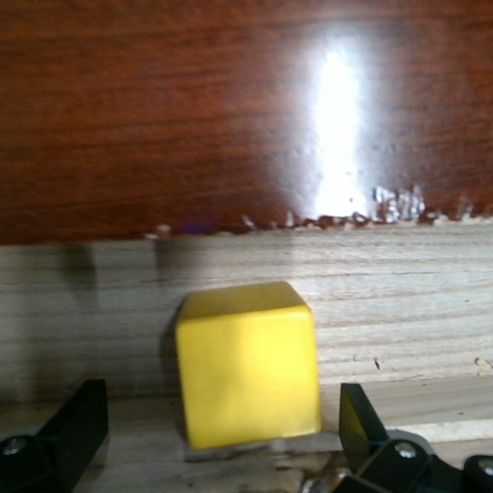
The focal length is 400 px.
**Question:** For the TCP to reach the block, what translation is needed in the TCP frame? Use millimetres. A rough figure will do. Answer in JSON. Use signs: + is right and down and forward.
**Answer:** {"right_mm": 8, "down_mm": -27, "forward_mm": -16}

